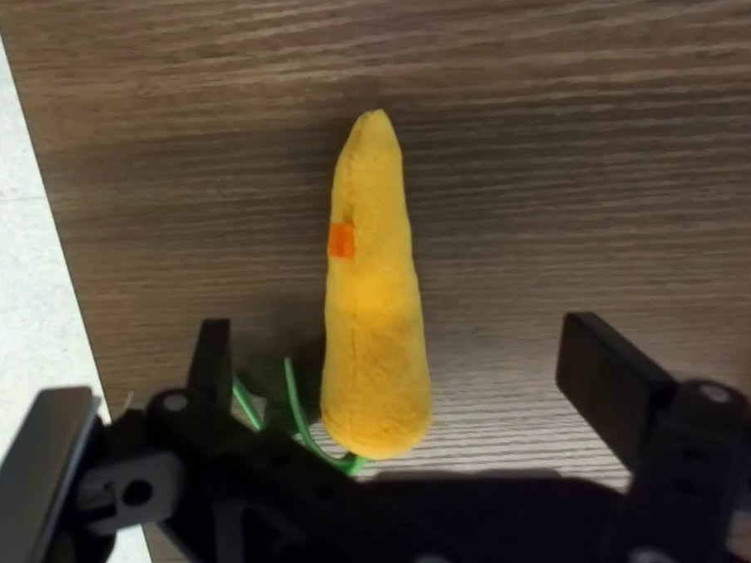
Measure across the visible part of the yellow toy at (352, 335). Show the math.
Physical span: about 8.6 cm
Edges: (333, 175), (367, 462)
Span in the image = sqrt((367 - 333)^2 + (462 - 175)^2) = 289 px
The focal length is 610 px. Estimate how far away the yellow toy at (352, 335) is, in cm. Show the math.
Depth = focal length * physical span / span in the image = 610 * 8.6 / 289 = 18.2 cm
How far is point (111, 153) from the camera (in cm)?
20.7
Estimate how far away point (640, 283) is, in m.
0.21
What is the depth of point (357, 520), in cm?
7.6
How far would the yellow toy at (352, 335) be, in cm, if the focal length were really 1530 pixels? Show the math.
Depth = focal length * physical span / span in the image = 1530 * 8.6 / 289 = 45.5 cm
